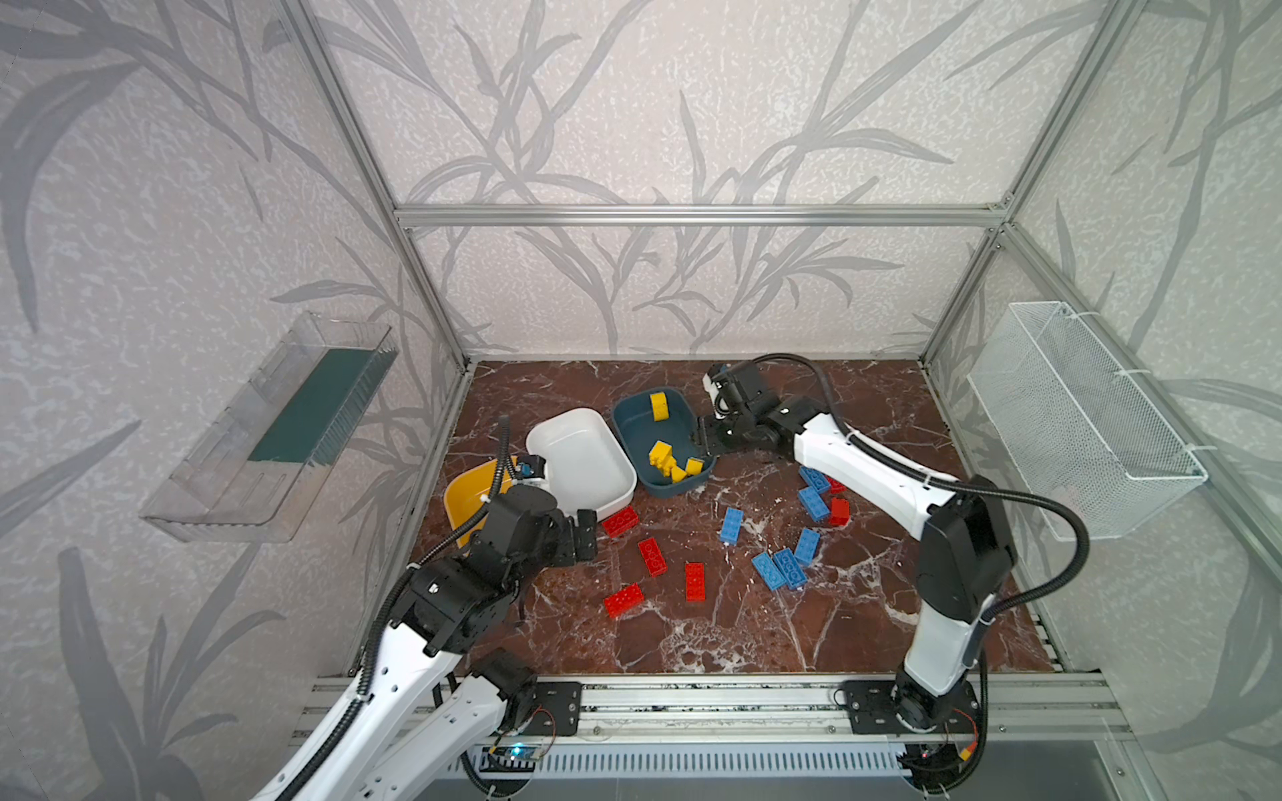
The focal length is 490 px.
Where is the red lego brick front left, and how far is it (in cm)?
(628, 597), 84.0 cm
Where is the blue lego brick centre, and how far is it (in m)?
(732, 525), 0.935 m
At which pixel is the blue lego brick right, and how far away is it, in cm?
(806, 549), 90.3 cm
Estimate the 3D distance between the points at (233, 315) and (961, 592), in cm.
91.3
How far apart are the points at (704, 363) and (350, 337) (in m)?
0.74
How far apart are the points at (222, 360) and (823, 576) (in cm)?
95.3
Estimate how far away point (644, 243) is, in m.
1.03
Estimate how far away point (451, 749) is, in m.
0.56
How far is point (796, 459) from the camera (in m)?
0.63
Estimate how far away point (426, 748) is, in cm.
54.2
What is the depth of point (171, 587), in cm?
56.3
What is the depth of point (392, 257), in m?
0.99
